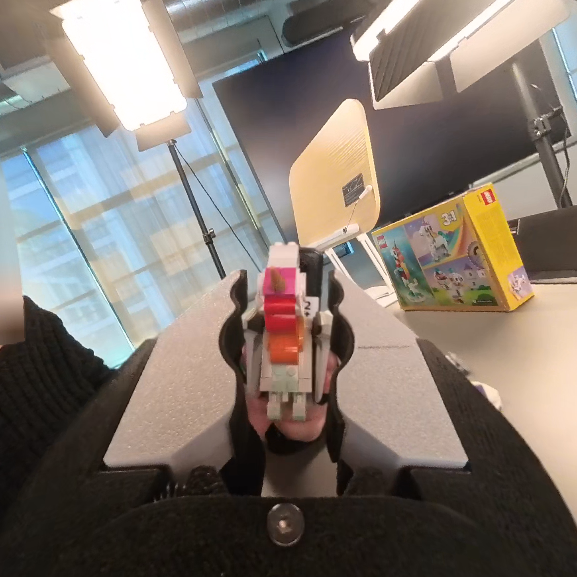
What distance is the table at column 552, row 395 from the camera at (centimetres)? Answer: About 22 cm from the camera.
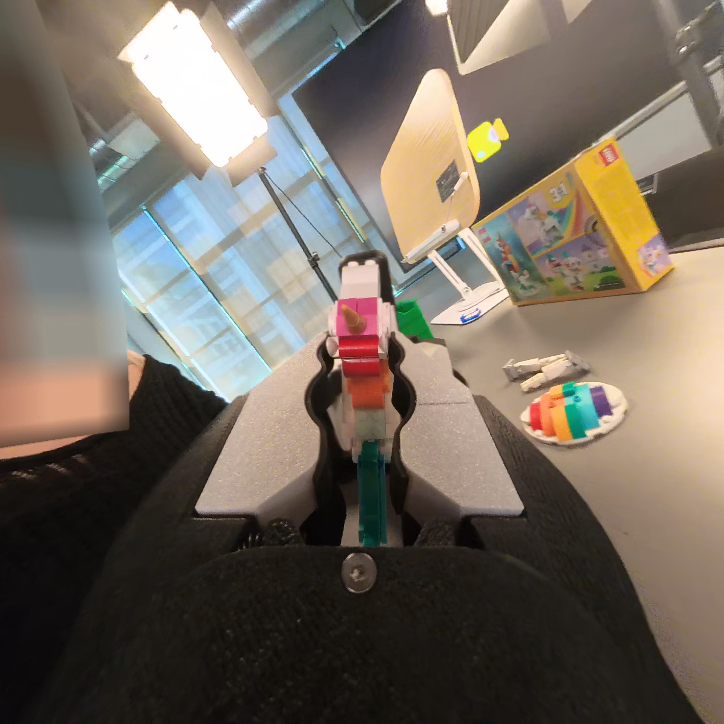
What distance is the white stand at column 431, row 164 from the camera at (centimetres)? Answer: About 54 cm from the camera.
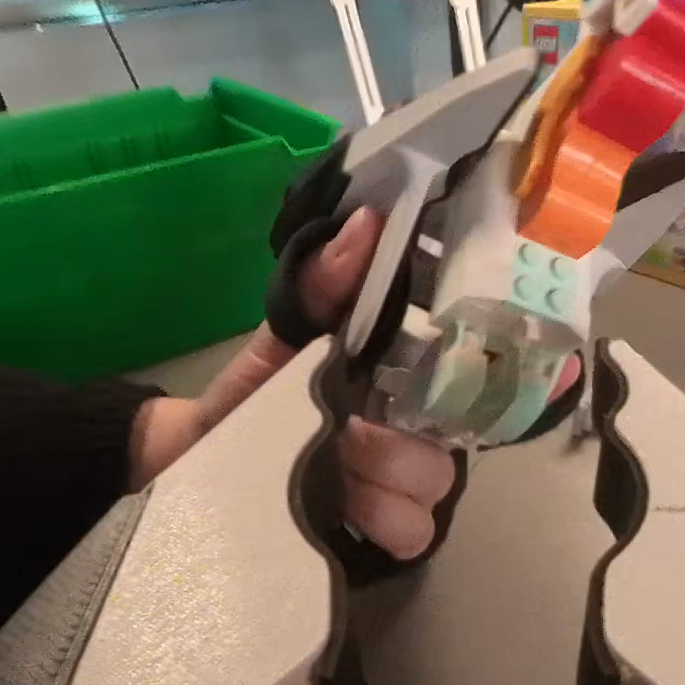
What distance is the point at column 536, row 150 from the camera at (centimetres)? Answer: About 15 cm from the camera.
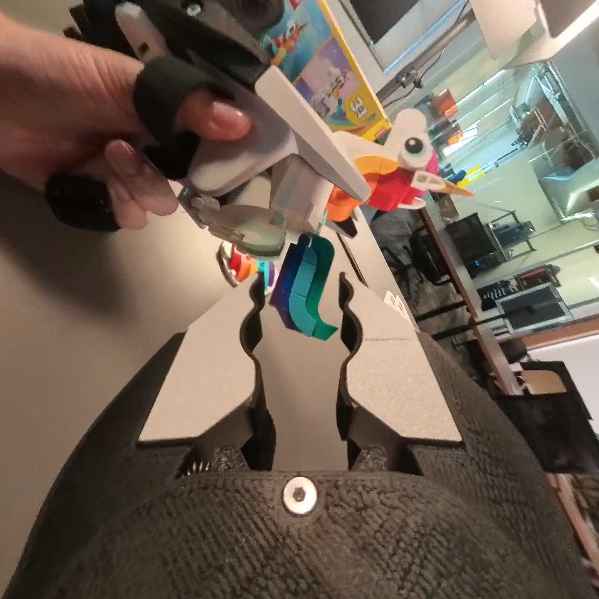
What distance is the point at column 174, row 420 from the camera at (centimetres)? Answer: About 7 cm from the camera.
